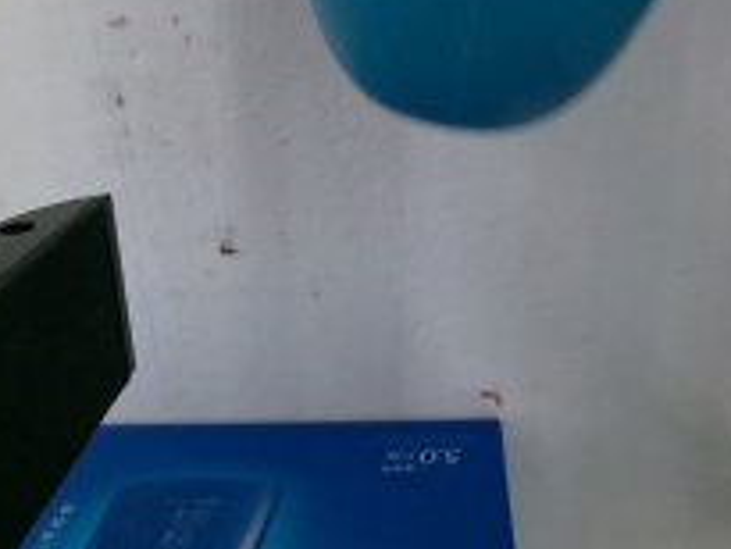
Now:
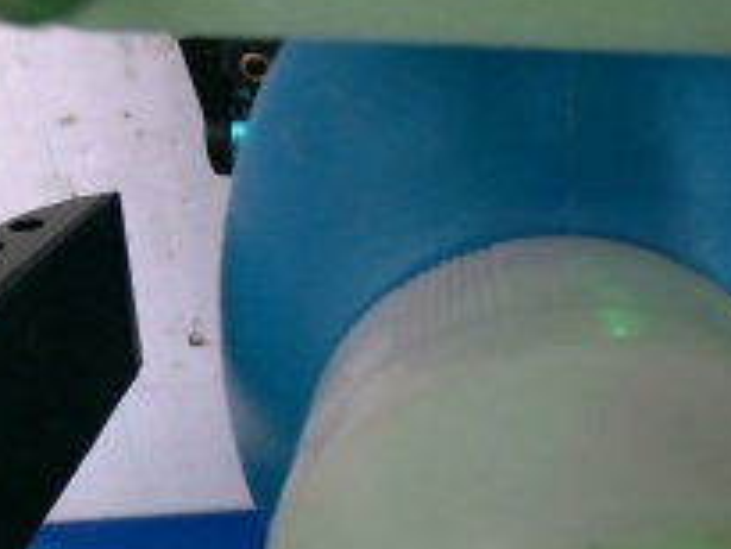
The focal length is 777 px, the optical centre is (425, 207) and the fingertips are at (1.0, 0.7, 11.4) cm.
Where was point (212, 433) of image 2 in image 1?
[238, 345]
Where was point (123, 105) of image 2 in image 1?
[172, 9]
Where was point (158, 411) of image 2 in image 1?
[185, 318]
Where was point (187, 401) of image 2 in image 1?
[215, 309]
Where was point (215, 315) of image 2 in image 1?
[249, 224]
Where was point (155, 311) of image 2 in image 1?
[189, 219]
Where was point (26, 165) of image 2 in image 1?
[75, 64]
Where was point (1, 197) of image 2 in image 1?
[51, 93]
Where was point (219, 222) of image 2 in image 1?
[258, 132]
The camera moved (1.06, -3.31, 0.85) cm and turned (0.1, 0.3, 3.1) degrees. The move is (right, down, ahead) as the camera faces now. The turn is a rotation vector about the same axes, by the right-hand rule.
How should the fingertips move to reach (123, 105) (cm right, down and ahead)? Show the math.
Same point in image 1: (172, 9)
Lens distortion: small
Corrected for the turn = (172, 9) rotated by (-0.1, -0.3, -3.1) degrees = (157, 24)
Parallax in y = 24 - 105 = -81 px
Pixels from centre = 24 - 207 = -183 px
Depth = (focal length × move down - pixels from centre × move ahead) / parallax = (777 × (-3.31) - (-183) × 0.85) / (-81) = (-2571.87 - (-155.55)) / (-81) = -2416.32 / (-81) = 29.8 cm
Right of the camera = (x - centre x) × depth / focal length = (123 - 425) × 29.8 / 777 = -11.6 cm
Down from the camera = (y - centre y) × depth / focal length = (105 - 207) × 29.8 / 777 = -3.9 cm
From the fingertips = (right, down, depth) - fingertips = (-11.6, -3.9, 29.8) - (1.0, 0.7, 11.4) = (-12.6, -4.6, 18.4) cm
Between the fingers? no
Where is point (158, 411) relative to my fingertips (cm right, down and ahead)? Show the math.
Same point in image 1: (185, 318)
Lens distortion: small
Corrected for the turn = (185, 318) rotated by (-0.1, -0.3, -3.1) degrees = (187, 333)
Parallax in y = 333 - 411 = -78 px
Pixels from centre = 333 - 207 = 126 px
Depth = (focal length × move down - pixels from centre × move ahead) / parallax = (777 × (-3.31) - 126 × 0.85) / (-78) = (-2571.87 - 107.1) / (-78) = -2678.97 / (-78) = 34.3 cm
Right of the camera = (x - centre x) × depth / focal length = (158 - 425) × 34.3 / 777 = -11.8 cm
Down from the camera = (y - centre y) × depth / focal length = (411 - 207) × 34.3 / 777 = 9.0 cm
From the fingertips = (right, down, depth) - fingertips = (-11.8, 9.0, 34.3) - (1.0, 0.7, 11.4) = (-12.8, 8.3, 22.9) cm
Between the fingers? no
